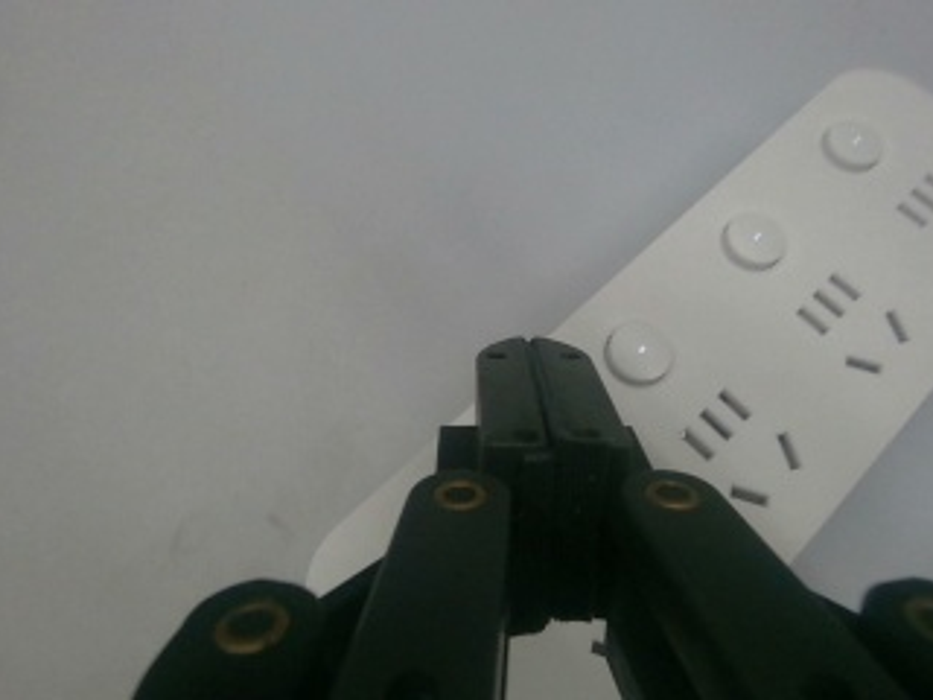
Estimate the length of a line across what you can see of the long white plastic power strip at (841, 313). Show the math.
Physical size ≈ 6.4 cm
Edge pixels: (702, 200), (931, 386)
Size in pixels = √((931 - 702)² + (386 - 200)²) = 295 px
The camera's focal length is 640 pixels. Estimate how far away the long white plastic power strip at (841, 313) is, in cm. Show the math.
Depth = focal length · physical size / size in pixels = 640 · 6.4 / 295 = 13.9 cm
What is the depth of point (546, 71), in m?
0.209
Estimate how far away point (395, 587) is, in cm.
5.6
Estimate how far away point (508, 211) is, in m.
0.188
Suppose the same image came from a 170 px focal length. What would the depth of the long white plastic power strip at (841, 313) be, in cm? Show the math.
Depth = focal length · physical size / size in pixels = 170 · 6.4 / 295 = 3.7 cm
